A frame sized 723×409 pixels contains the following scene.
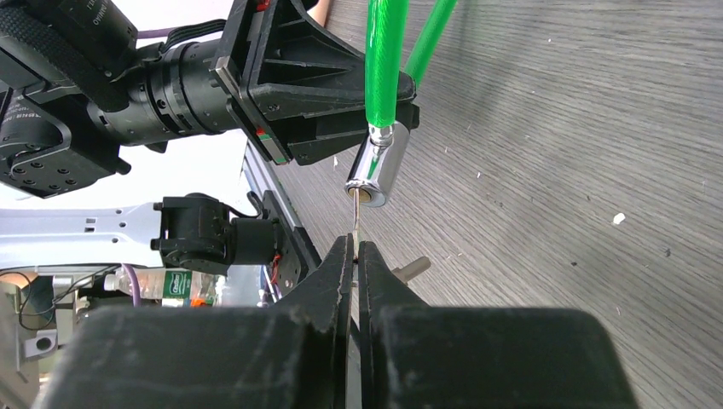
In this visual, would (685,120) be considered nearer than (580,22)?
Yes

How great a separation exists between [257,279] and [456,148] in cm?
45.5

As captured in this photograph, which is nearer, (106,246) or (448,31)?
(448,31)

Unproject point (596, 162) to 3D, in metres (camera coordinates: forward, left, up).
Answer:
(0.162, -0.103, 0.019)

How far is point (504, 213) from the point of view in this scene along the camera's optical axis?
7.96 inches

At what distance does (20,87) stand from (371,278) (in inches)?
9.65

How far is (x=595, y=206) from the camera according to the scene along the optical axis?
161 mm

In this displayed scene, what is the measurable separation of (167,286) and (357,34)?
0.690 metres

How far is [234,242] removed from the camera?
1.496ft

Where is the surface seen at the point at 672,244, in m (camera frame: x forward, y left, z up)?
(0.136, -0.115, -0.014)

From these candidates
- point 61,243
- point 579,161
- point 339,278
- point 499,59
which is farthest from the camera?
point 61,243

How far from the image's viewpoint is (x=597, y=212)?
0.160 meters

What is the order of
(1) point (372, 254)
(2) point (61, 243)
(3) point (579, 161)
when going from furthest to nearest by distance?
(2) point (61, 243) > (3) point (579, 161) > (1) point (372, 254)

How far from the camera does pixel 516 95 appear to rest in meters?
0.201

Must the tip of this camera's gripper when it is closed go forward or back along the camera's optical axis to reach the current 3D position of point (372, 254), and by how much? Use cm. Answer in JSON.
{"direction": "back", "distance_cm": 2.7}

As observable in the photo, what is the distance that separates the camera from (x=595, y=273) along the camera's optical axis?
0.521 ft

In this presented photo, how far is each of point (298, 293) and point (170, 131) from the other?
19.3cm

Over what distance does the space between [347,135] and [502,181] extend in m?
0.090

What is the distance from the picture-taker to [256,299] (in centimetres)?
59.8

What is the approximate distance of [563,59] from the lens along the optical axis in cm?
17.9

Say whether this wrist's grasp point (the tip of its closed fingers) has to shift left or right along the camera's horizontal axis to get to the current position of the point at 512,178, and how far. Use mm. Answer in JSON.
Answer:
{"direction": "right", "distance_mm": 84}

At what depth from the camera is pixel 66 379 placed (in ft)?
0.100

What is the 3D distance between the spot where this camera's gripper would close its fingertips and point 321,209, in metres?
0.263

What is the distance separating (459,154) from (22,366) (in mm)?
884

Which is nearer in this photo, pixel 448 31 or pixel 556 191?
pixel 556 191

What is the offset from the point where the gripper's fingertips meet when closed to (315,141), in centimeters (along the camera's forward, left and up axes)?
(6.2, 2.4, 5.4)

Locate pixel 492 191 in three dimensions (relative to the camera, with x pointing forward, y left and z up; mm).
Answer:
(210, -73, 8)
